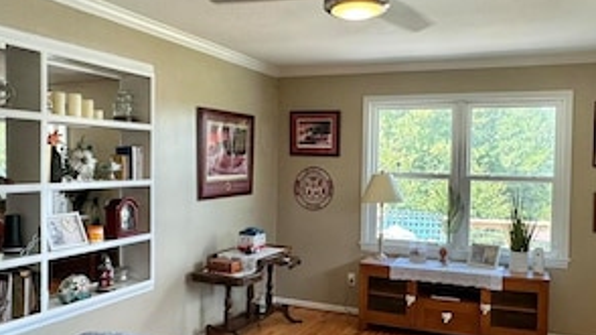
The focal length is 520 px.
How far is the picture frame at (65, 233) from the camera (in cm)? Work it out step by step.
Opposite edges: (47, 232), (86, 233)
Actual size ≈ 22.6 cm
Size in pixels = √((86 - 47)² + (233 - 232)²) = 39 px
Distance from the camera = focal length × actual size / size in pixels = 520 × 22.6 / 39 = 301.3 cm
